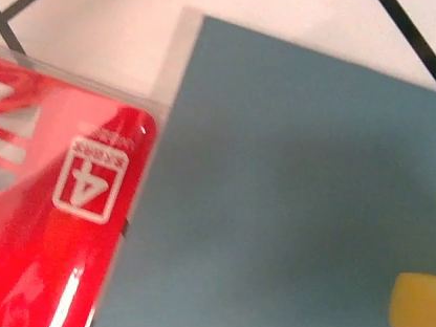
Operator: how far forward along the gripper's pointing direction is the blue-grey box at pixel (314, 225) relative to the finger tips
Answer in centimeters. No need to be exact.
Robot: 3 centimeters.
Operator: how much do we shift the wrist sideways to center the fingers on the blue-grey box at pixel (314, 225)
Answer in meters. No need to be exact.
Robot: 0.04 meters right.
